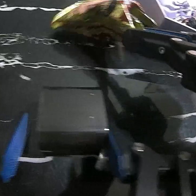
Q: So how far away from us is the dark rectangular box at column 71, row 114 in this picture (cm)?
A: ~10.3 cm
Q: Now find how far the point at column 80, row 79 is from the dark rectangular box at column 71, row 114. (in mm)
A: ~61 mm
